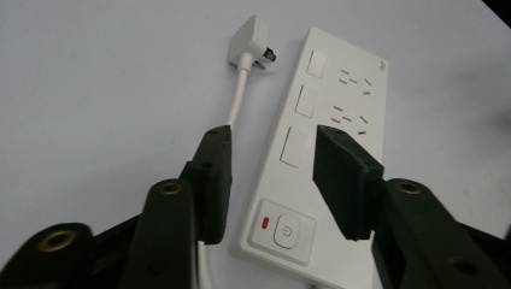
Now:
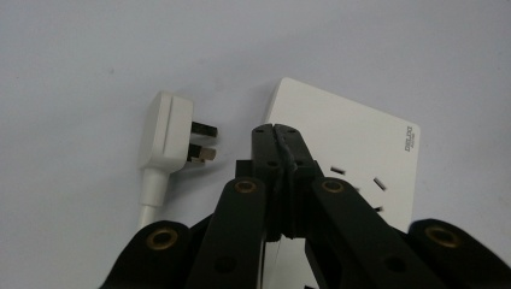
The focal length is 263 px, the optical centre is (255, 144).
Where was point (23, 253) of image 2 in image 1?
[162, 95]
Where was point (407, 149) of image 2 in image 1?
[382, 70]
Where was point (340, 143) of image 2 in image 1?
[345, 60]
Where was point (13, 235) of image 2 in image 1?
[156, 85]
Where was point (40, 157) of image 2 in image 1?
[169, 50]
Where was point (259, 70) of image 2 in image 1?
[293, 31]
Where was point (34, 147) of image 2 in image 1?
[165, 45]
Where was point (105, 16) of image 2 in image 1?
out of view
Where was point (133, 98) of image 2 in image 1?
[221, 31]
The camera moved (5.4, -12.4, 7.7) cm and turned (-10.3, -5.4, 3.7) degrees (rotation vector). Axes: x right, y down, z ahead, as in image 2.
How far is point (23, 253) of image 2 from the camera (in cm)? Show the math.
Match in image 1: (162, 95)
Lens distortion: small
Without the rotation = (162, 95) rotated by (10.3, 5.4, -3.7) degrees = (181, 52)
Shift in y = 52 - 253 = -201 px
Pixels from centre = 52 - 144 = -92 px
Depth = (focal length * move down - pixels from centre * move ahead) / shift = (263 * (-12.4) - (-92) * 7.7) / (-201) = (-3261.2 - (-708.4)) / (-201) = -2552.8 / (-201) = 12.7 cm
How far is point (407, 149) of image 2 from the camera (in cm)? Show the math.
Match in image 1: (382, 70)
Lens distortion: small
Without the rotation = (382, 70) rotated by (10.3, 5.4, -3.7) degrees = (418, 0)
Shift in y = 0 - 149 = -149 px
Pixels from centre = 0 - 144 = -144 px
Depth = (focal length * move down - pixels from centre * move ahead) / shift = (263 * (-12.4) - (-144) * 7.7) / (-149) = (-3261.2 - (-1108.8)) / (-149) = -2152.4 / (-149) = 14.4 cm
